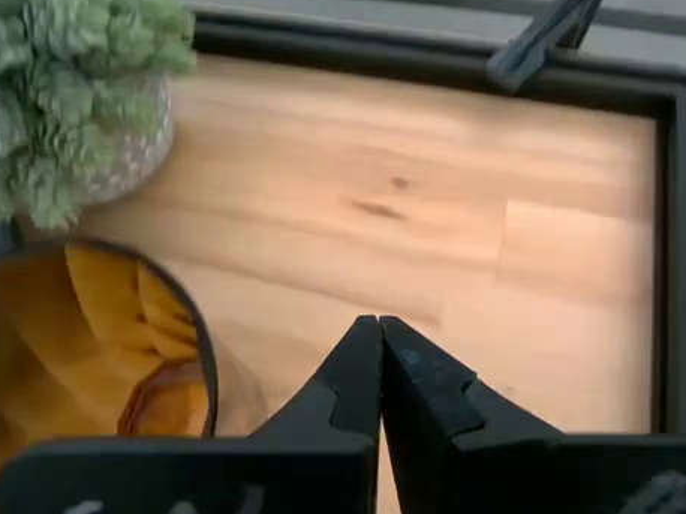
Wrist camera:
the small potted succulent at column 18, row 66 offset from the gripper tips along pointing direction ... 8.2 cm.
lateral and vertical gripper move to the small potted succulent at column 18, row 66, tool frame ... 12.2 cm to the left, 5.7 cm up.
